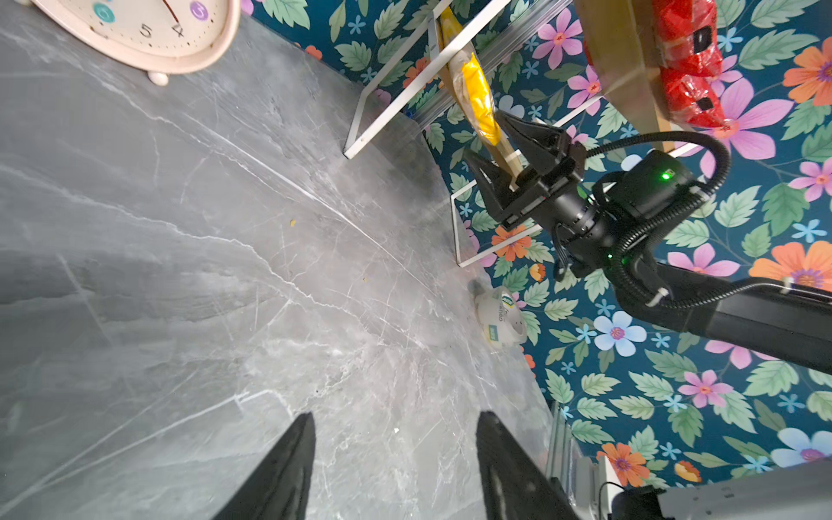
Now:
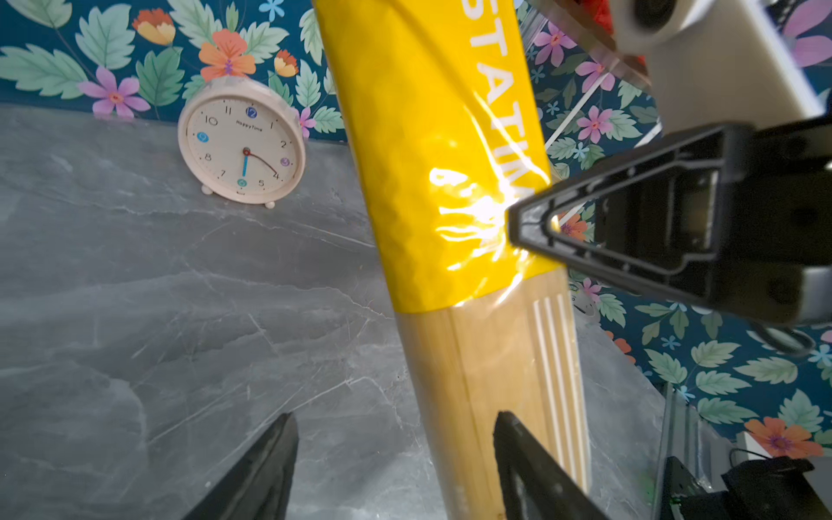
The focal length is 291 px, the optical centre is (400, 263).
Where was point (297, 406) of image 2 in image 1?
[130, 444]
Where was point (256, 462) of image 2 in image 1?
on the gripper
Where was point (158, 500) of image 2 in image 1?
out of view
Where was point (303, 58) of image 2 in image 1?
out of view
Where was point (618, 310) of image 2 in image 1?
[534, 329]
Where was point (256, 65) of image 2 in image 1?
out of view
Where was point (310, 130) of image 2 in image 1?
[255, 5]
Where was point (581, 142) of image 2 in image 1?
hidden
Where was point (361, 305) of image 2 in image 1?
[283, 279]
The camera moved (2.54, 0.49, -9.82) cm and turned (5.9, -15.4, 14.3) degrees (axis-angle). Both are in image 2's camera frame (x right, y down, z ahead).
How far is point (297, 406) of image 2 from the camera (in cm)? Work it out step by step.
Match in image 1: (130, 444)
Lens distortion: small, but non-square pixels can throw off triangulation
Estimated depth ≈ 25.3 cm
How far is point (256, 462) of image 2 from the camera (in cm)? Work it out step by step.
Match in image 1: it moves with the camera, so can't triangulate
Estimated depth ≈ 7.2 cm
